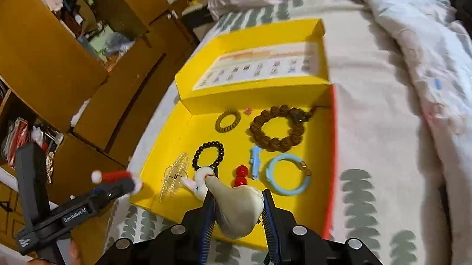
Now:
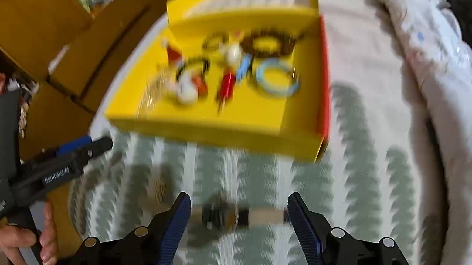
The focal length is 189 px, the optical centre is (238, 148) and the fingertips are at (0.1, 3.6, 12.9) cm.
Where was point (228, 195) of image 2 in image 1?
out of view
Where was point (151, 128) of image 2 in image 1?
[174, 217]
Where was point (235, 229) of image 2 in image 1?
out of view
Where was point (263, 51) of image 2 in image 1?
[273, 137]
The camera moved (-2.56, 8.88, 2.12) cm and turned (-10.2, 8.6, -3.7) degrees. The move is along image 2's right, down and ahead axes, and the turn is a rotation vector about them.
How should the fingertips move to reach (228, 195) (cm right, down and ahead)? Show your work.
Match in image 1: out of view, so can't triangulate
Depth ≈ 22.1 cm
Right of the camera = (x - centre x) × depth / focal length = (228 - 238) × 22.1 / 189 = -1.2 cm
Down from the camera = (y - centre y) × depth / focal length = (195 - 148) × 22.1 / 189 = 5.5 cm
Offset = (right, down, depth) - fingertips = (-1.2, 5.5, 22.1) - (0.1, 3.6, 12.9) = (-1.3, 1.9, 9.2) cm
Between the fingers? no
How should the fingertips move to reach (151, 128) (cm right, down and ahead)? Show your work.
Match in image 1: (174, 217)
Lens distortion: too large to triangulate
Depth ≈ 24.7 cm
Right of the camera ≈ -12.4 cm
Down from the camera ≈ -2.8 cm
Offset = (right, down, depth) - fingertips = (-12.4, -2.8, 24.7) - (0.1, 3.6, 12.9) = (-12.5, -6.4, 11.8) cm
Between the fingers? no
